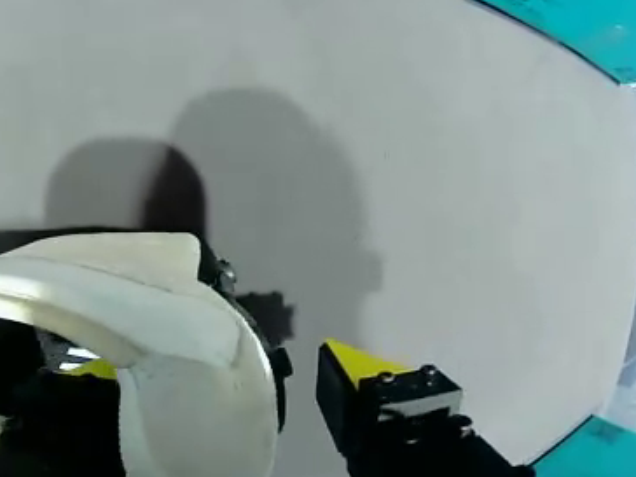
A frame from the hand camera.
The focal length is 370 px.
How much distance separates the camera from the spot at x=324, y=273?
17.8 cm.

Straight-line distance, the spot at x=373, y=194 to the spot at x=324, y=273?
4.6 cm.

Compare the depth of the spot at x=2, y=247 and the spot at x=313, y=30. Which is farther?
The spot at x=313, y=30.

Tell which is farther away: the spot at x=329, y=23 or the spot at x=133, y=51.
The spot at x=329, y=23.

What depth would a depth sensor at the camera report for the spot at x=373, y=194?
18.5 cm.

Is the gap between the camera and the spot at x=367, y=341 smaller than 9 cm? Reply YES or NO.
NO.

